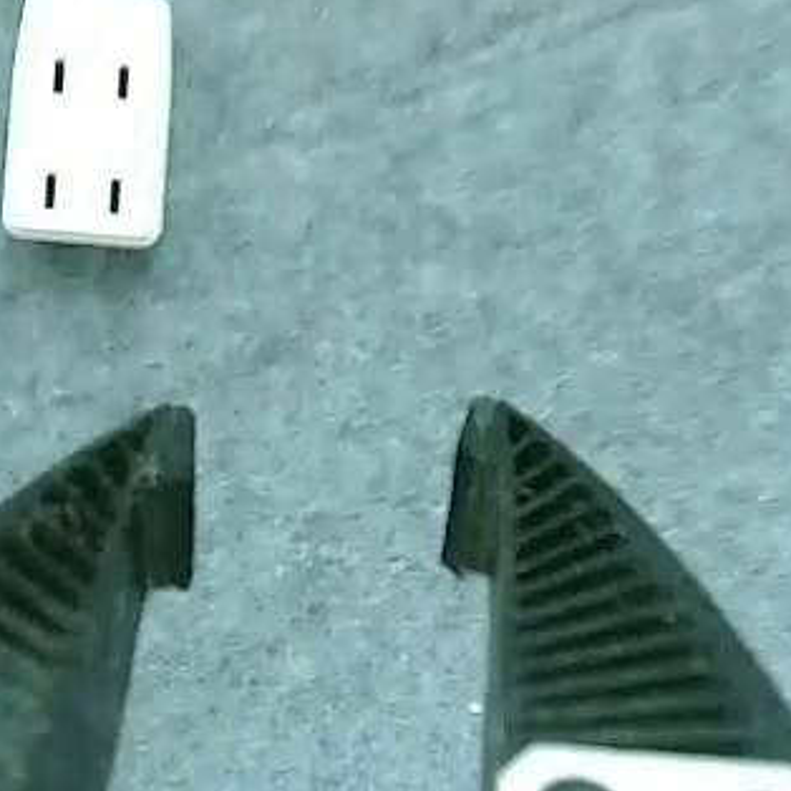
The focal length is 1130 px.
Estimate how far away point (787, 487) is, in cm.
23.4
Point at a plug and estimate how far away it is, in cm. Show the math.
Pixel: (89, 96)
Edge pixels: (11, 95), (169, 105)
Apparent size = √((169 - 11)² + (105 - 95)²) = 158 px
Physical size ≈ 3.0 cm
Depth = focal length × physical size / apparent size = 1130 × 3.0 / 158 = 21.5 cm
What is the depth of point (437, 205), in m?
0.236
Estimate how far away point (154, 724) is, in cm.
23.1
